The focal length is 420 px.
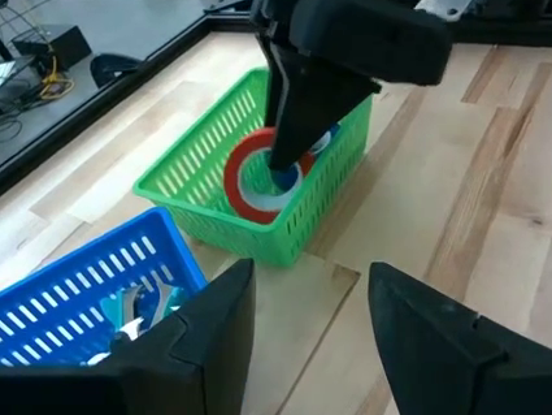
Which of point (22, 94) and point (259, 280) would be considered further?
point (22, 94)

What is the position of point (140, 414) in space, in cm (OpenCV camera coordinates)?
(-1.3, 2.0, 4.0)

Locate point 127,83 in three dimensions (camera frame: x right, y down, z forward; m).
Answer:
(-0.177, -0.147, 0.500)

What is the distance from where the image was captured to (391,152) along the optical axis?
12.62 inches

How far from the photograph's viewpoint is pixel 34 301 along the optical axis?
24.2 cm

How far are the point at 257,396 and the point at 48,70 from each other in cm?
339.2

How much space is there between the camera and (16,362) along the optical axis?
0.245 m

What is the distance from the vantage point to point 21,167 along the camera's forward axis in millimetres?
426

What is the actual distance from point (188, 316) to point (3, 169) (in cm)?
43.3

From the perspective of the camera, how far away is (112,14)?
3.531 metres

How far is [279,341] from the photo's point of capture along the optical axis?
23.4cm

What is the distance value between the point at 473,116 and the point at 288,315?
215 mm

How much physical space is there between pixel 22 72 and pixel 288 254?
11.137 ft

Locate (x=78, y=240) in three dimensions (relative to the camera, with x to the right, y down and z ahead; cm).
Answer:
(-16.0, 2.6, 33.8)

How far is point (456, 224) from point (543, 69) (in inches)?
7.44

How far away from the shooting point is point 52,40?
2.928 metres

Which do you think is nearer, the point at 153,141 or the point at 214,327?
the point at 214,327

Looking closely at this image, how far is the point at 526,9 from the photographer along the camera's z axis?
0.370 m

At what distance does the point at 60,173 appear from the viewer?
41.6 centimetres

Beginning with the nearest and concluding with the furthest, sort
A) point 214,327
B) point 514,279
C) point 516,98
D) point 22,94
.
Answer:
point 214,327 < point 514,279 < point 516,98 < point 22,94

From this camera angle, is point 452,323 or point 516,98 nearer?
point 452,323

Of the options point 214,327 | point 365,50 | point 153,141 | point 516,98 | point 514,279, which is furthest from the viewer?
point 153,141

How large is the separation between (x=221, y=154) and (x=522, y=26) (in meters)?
0.288
